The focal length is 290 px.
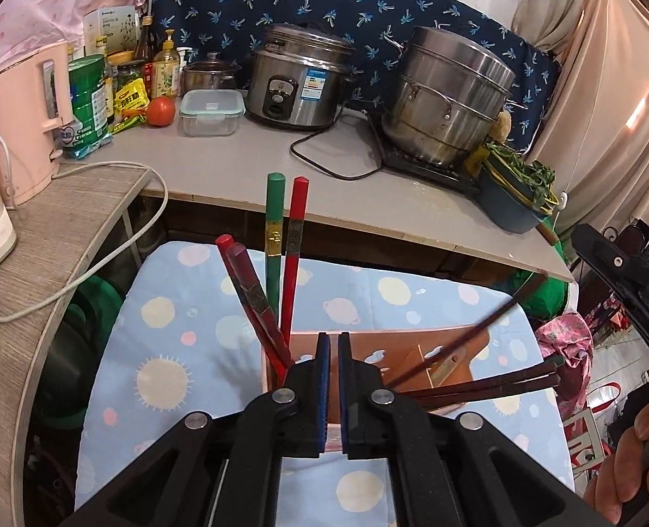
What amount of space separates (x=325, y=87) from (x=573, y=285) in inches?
45.21

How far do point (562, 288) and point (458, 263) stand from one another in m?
0.479

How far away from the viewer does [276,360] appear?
0.542ft

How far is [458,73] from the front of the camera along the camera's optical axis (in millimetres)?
442

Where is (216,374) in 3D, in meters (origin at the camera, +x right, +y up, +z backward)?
(-0.118, -0.119, -0.276)

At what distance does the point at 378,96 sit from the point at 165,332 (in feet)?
3.097

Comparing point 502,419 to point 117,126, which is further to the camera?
point 117,126

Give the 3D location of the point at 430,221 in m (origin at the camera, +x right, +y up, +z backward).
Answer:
(0.207, 0.084, -0.526)

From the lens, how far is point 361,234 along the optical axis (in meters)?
0.544

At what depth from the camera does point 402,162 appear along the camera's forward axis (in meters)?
0.598

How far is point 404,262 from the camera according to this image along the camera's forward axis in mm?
666

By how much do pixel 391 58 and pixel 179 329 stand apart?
3.048 ft

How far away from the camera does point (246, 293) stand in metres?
0.125

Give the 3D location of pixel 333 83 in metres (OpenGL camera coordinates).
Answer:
(0.019, 0.424, -0.572)

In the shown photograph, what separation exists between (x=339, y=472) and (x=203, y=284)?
27.9cm

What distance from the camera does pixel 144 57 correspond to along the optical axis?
51.4 cm

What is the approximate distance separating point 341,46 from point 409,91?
190mm

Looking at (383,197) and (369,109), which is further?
(369,109)

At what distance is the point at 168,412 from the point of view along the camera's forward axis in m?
0.230

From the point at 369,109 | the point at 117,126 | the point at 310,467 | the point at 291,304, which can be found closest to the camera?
the point at 291,304

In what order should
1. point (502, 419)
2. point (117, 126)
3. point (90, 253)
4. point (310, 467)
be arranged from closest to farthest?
point (310, 467) → point (90, 253) → point (502, 419) → point (117, 126)

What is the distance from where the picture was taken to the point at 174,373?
0.261m

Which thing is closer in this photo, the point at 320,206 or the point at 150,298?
the point at 150,298
